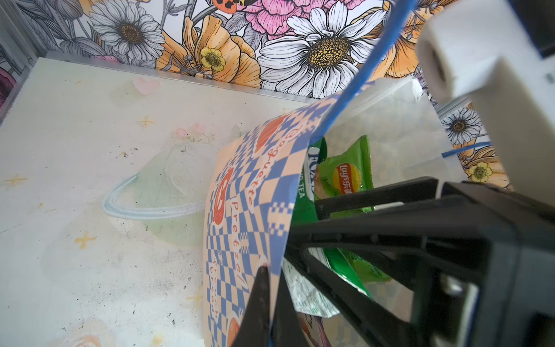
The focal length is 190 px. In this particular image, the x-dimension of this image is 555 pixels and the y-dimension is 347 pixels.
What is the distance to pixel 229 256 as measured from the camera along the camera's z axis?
0.12 meters

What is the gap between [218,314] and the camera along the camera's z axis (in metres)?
0.14

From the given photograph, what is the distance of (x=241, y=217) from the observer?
0.11 meters

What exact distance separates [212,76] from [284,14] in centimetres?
22.7

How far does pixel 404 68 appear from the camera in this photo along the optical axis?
1.871 ft

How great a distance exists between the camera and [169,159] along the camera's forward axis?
0.38 m

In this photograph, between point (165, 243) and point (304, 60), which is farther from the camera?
point (304, 60)

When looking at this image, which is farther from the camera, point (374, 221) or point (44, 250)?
point (44, 250)

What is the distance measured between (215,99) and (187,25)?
147 millimetres

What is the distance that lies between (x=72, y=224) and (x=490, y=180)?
3.498 feet

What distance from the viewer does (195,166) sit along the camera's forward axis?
390 millimetres

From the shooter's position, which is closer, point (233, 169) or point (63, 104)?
point (233, 169)

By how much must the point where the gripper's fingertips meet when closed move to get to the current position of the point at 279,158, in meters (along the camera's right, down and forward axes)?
(0.005, -0.055, 0.001)

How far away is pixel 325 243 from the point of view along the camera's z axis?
0.304ft

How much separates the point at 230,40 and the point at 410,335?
51.7 cm

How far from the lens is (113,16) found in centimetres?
38.1

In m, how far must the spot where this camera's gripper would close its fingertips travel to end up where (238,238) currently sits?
0.03

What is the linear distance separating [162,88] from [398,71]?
2.128 ft

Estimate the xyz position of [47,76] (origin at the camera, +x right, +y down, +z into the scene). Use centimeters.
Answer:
(-43.2, -16.4, 37.6)

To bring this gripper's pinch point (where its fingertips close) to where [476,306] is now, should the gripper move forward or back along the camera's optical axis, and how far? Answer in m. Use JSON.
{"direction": "back", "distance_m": 0.039}

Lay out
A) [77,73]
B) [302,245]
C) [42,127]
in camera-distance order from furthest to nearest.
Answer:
[77,73], [42,127], [302,245]

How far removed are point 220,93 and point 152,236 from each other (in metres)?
0.34

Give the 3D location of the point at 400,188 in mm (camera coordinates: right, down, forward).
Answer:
(81, 12, 121)

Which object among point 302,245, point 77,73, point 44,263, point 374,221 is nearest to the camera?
point 374,221

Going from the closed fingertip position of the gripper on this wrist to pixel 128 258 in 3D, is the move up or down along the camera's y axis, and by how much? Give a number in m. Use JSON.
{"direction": "down", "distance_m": 0.078}

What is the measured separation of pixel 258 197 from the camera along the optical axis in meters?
0.10

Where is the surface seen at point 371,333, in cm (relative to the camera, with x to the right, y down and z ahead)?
(4.2, 6.4, 8.1)
